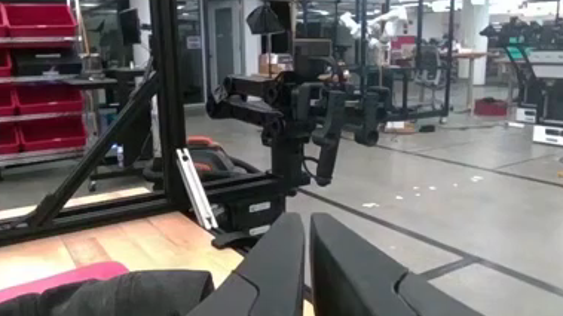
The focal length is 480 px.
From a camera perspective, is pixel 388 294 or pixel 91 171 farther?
pixel 91 171

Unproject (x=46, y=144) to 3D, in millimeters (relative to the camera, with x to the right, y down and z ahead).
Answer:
(-1813, -102, 3633)

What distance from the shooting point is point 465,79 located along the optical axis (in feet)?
17.813

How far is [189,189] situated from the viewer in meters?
0.780

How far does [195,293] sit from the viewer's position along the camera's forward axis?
319 millimetres

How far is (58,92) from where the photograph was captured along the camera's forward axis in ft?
11.915

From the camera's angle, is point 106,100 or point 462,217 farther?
point 106,100

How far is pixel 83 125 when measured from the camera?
372.8cm

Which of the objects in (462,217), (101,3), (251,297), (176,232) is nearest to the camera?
(251,297)

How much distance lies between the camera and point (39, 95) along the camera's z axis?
3.576m

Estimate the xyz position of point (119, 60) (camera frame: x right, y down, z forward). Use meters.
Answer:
(-1.366, -0.824, 3.990)

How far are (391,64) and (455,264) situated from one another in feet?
10.817

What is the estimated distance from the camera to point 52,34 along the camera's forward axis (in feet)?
12.329

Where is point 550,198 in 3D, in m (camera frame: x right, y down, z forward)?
(1.820, 0.273, 3.315)

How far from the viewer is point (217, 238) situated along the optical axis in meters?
0.695

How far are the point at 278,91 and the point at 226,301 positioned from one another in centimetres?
82.7

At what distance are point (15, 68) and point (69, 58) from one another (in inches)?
15.86

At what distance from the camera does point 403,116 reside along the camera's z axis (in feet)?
17.391

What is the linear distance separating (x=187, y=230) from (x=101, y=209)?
0.519ft

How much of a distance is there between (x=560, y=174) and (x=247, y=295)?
438.2 cm

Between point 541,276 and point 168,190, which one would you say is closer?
point 168,190

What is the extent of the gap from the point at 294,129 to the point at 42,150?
3.281 meters

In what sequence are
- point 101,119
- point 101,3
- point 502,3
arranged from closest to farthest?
point 101,119, point 101,3, point 502,3
